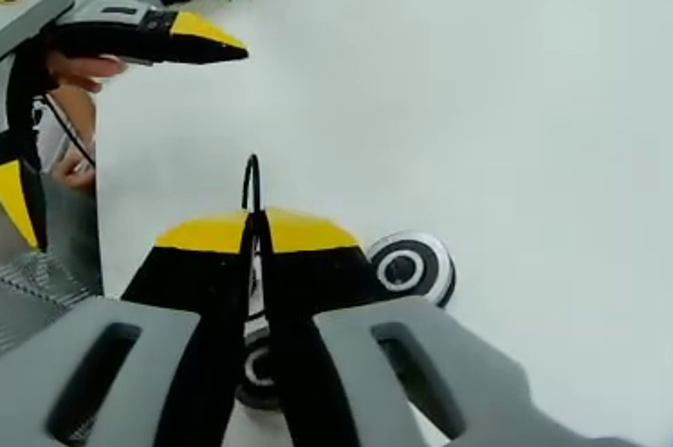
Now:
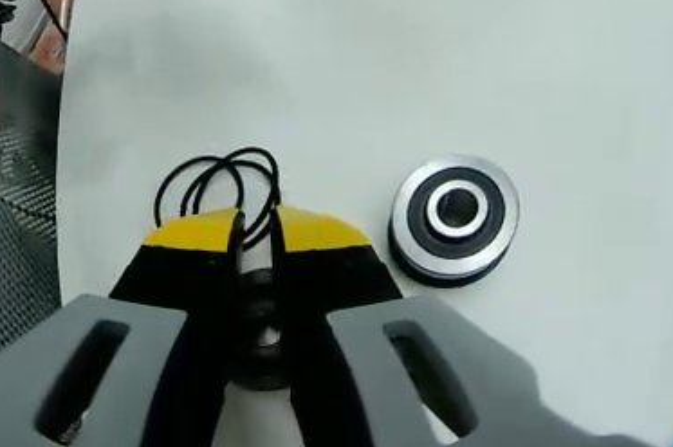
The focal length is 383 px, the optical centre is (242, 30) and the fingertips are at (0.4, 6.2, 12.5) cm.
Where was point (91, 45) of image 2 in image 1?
[117, 159]
